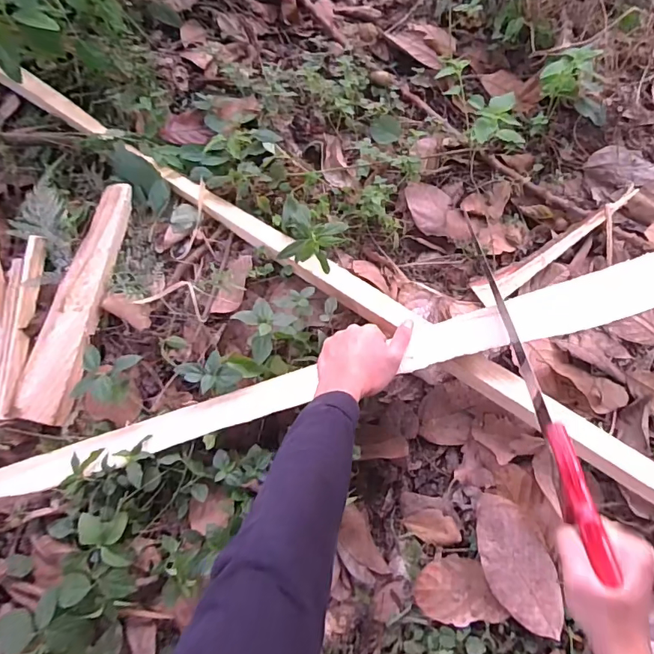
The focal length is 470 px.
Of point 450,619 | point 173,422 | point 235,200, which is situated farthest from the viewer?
point 235,200

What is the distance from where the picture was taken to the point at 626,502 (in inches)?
21.45

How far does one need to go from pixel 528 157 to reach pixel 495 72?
186 millimetres

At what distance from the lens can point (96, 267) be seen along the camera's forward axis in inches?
28.90

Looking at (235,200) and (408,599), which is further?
(235,200)

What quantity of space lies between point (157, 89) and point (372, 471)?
710 mm

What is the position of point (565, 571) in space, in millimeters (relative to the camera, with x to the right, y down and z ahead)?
(203, 204, 385)

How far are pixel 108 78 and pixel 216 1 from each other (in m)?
0.29

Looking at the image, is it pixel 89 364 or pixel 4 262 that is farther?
pixel 4 262

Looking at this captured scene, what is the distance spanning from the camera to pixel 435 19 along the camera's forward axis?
871mm

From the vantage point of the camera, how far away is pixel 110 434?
2.158 feet

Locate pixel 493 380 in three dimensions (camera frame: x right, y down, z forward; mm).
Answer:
(218, 66, 585)

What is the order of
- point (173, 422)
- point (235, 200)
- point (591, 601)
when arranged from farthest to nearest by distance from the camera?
point (235, 200), point (173, 422), point (591, 601)

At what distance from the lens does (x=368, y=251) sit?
725 millimetres

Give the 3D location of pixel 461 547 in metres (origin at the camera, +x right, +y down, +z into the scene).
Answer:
(0.175, 0.274, 0.595)

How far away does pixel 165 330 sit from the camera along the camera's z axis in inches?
28.46

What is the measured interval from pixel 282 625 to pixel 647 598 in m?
0.29

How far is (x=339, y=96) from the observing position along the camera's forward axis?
760mm

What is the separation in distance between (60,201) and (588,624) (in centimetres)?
85.0

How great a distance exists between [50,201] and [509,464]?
763mm

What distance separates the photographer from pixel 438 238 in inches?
28.10

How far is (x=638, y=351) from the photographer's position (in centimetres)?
63.5

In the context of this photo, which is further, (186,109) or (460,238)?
(186,109)
